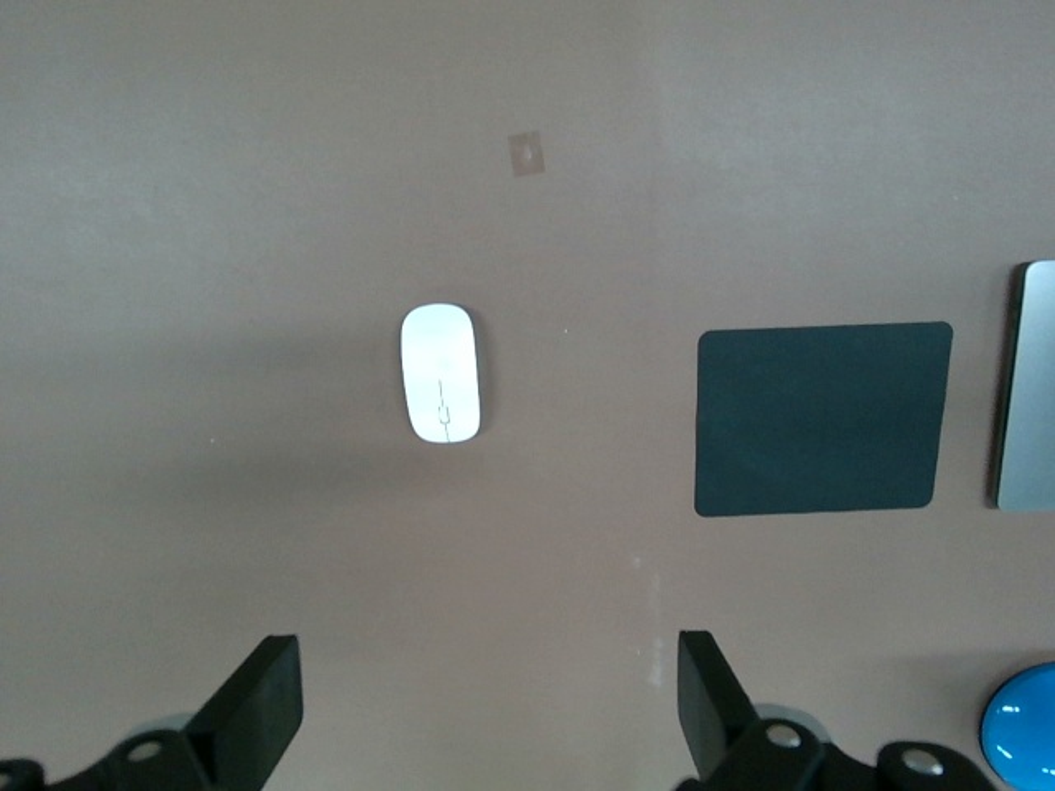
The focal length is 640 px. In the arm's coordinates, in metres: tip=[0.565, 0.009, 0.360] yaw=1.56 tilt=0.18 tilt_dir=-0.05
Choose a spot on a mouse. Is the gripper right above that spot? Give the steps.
Mouse: pixel (442, 376)
Spot straight below the gripper: (522, 360)
Offset right in the picture ≈ -0.064 m
Offset up in the picture ≈ -0.010 m
Picture right, in the arm's axes = (cos(yaw), sin(yaw)) = (cos(1.56), sin(1.56)) = (0.011, 1.000)
Picture up, in the arm's axes = (-sin(yaw), cos(yaw)) = (-1.000, 0.011)
Move = offset right × picture right + offset up × picture up = -0.064 × (0.011, 1.000) + (-0.010) × (-1.000, 0.011) = (0.009, -0.064) m
Target = tip + move = (0.565, 0.009) + (0.009, -0.064) = (0.574, -0.055) m
Length of the move = √(0.009² + (-0.064)²) = 0.065 m
Lined up (within 0.02 m)? 0.065 ≥ 0.02, so no
